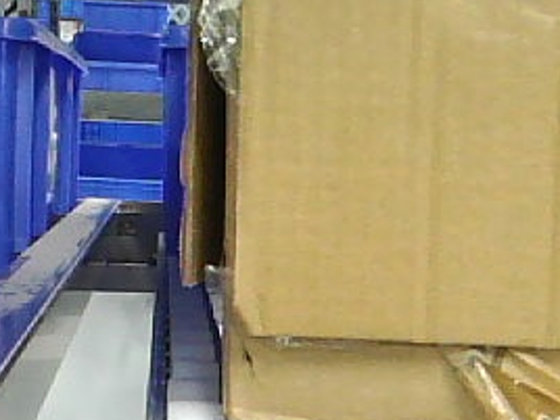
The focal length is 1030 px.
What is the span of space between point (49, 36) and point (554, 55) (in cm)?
43.1

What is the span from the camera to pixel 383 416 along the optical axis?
360 millimetres

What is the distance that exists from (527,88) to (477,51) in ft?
0.067

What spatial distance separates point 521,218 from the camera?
34.9 cm

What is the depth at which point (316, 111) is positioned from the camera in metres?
0.348

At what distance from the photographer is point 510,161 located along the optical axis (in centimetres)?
34.8

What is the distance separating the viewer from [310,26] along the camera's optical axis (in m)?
0.347

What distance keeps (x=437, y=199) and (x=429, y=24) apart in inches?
2.28

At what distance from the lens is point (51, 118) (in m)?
0.764

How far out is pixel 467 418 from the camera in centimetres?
35.9

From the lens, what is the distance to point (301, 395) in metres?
0.360

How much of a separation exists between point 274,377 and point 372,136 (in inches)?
3.52

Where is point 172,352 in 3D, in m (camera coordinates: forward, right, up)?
(0.463, -0.048, -0.064)

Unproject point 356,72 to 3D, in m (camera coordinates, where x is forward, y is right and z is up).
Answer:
(0.347, 0.025, 0.046)

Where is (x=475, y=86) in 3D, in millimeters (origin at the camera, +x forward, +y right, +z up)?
(348, 64, 41)

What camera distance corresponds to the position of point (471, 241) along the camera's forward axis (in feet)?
1.146
